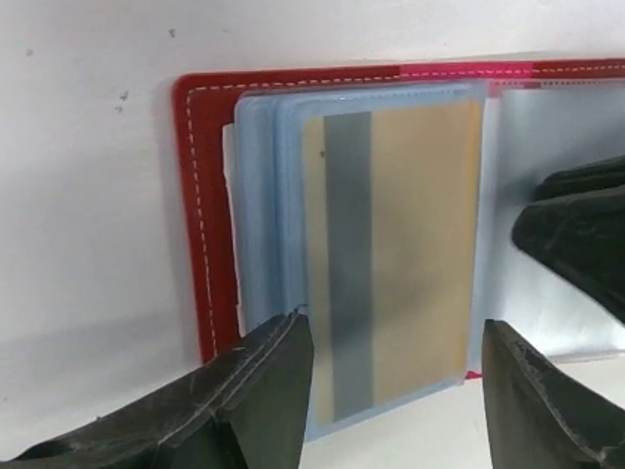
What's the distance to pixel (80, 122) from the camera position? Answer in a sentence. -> From the viewpoint of this photo, pixel (80, 122) is 5.8 in away.
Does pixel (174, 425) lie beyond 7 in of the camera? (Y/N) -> N
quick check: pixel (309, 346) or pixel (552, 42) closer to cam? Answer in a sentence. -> Depth-wise, of pixel (309, 346) and pixel (552, 42), the nearer is pixel (309, 346).
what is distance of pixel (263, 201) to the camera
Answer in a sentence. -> The camera depth at pixel (263, 201) is 6.4 in.
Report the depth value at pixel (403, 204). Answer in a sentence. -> The depth of pixel (403, 204) is 6.9 in.
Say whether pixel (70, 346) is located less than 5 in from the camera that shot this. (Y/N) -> N
